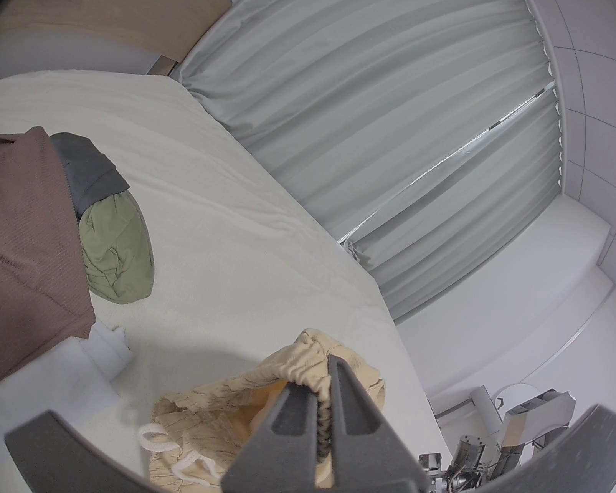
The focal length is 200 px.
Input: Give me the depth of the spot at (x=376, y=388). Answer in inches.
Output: 3.9 in
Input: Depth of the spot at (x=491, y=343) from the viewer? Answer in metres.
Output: 1.341 m
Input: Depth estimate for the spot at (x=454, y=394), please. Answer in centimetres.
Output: 148.7 cm
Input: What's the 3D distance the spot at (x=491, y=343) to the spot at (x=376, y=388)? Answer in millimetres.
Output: 2304 mm
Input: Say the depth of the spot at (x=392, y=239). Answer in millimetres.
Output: 1419 mm
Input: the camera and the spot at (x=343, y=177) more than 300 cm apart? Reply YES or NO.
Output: NO
